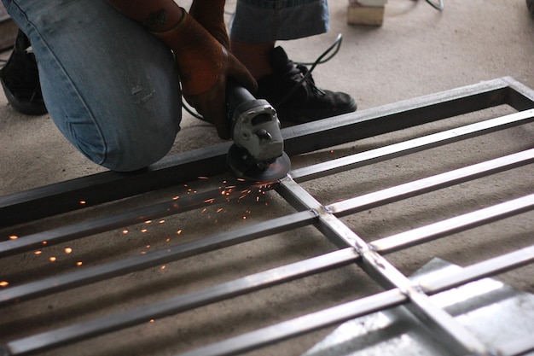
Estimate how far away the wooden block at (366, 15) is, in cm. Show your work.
Opposite edges: (347, 11), (384, 16)
Actual span ≈ 12.9 cm
Span in the image = sqrt((384 - 347)^2 + (16 - 11)^2) = 37 px
Focal length ≈ 660 px
Depth = focal length * actual span / span in the image = 660 * 12.9 / 37 = 230.1 cm
